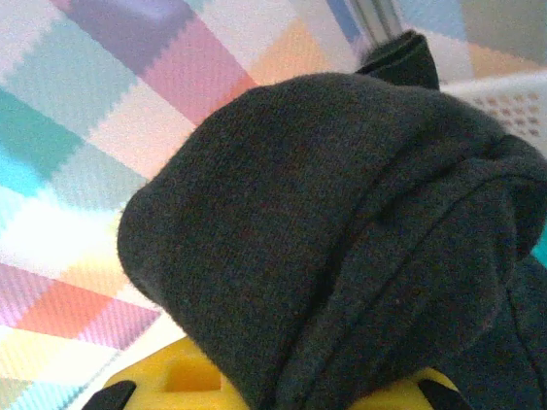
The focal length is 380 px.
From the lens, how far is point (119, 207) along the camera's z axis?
0.464 metres

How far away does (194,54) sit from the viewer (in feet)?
1.334

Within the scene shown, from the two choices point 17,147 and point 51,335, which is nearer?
point 17,147

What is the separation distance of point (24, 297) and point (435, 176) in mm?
541

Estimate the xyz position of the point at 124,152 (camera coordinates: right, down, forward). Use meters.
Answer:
(-0.169, -0.060, 0.428)

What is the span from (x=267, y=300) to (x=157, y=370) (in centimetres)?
2.6

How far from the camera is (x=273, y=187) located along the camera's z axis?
0.061 metres

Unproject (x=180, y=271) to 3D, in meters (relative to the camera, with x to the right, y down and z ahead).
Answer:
(-0.015, 0.011, 0.061)

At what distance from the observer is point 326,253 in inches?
2.23

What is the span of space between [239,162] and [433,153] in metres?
0.031

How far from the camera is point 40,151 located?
382mm

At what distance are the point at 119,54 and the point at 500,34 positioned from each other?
0.370 m

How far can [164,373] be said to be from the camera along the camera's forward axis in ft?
0.215

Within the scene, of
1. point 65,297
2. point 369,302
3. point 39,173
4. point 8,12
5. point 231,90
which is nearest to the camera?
point 369,302

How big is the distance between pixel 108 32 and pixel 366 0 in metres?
0.292

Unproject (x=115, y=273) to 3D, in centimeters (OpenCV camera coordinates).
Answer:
(-21.5, 9.3, 51.6)

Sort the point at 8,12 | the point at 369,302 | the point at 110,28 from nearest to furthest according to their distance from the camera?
1. the point at 369,302
2. the point at 8,12
3. the point at 110,28

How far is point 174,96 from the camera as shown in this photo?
0.422 m

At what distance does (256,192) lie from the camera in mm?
61

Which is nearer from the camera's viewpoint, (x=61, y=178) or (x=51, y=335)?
(x=61, y=178)

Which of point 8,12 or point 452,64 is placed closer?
point 8,12

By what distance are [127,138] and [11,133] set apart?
0.109m

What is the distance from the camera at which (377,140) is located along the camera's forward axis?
0.194ft
